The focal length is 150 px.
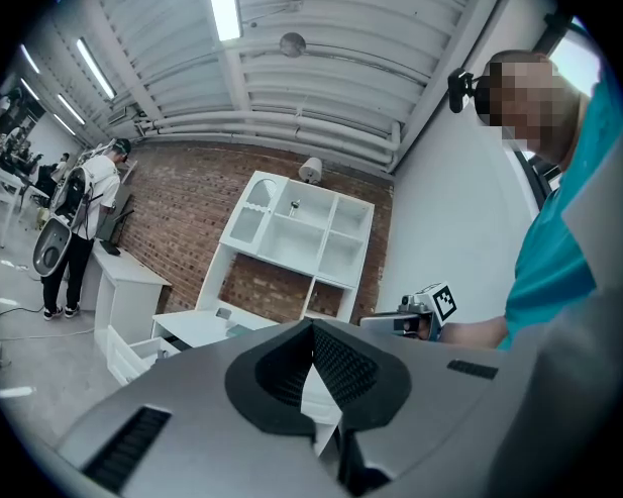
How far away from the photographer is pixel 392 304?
1018 millimetres

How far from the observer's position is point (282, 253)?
3.969 feet

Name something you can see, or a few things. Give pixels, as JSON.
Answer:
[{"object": "drawer", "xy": [127, 352]}]

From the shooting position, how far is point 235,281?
1219 millimetres

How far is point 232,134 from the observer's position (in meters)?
1.466

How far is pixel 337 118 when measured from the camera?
1.376 meters

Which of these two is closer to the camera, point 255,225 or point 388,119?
point 255,225

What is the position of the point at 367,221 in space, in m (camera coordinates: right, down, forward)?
(0.431, -0.212, 1.136)

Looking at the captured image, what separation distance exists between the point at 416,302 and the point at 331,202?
108.7 cm

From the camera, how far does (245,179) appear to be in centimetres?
148.1

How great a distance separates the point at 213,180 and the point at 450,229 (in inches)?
84.21

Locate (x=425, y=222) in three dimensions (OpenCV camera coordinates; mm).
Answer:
(789, -181, 907)

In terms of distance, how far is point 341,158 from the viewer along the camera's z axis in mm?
1557

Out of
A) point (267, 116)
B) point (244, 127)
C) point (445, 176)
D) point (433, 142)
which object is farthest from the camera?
point (244, 127)

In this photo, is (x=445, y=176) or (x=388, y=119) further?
(x=388, y=119)

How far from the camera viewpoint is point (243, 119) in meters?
1.318

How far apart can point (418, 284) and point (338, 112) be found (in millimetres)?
1801

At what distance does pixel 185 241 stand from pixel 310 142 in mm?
1661
